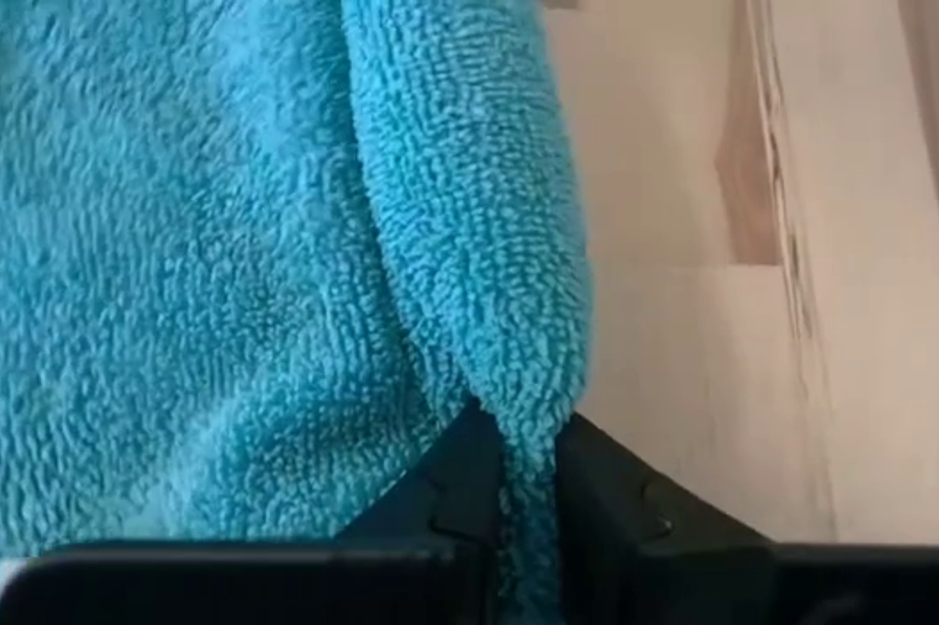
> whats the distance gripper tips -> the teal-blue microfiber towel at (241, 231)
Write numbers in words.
seven centimetres
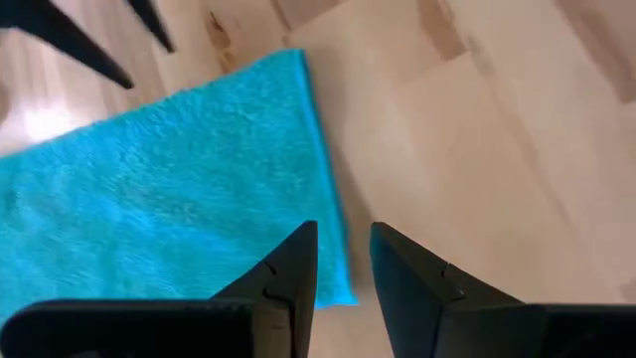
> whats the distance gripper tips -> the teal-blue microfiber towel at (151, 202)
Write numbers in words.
sixteen centimetres
